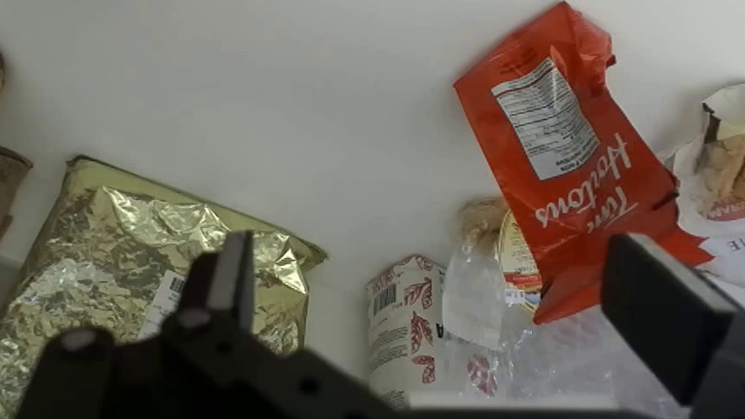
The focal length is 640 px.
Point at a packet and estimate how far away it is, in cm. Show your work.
Position in the image: (584, 180)
Edge pixels: (499, 185), (635, 130)
Apparent size = √((635 − 499)² + (185 − 130)²) = 147 px
Physical size ≈ 8.5 cm
Distance from the camera = focal length × physical size / apparent size = 640 × 8.5 / 147 = 37.0 cm
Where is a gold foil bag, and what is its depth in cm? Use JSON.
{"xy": [128, 230], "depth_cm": 60.6}
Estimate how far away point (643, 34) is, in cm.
45.0
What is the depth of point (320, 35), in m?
0.491
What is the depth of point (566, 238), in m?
0.374
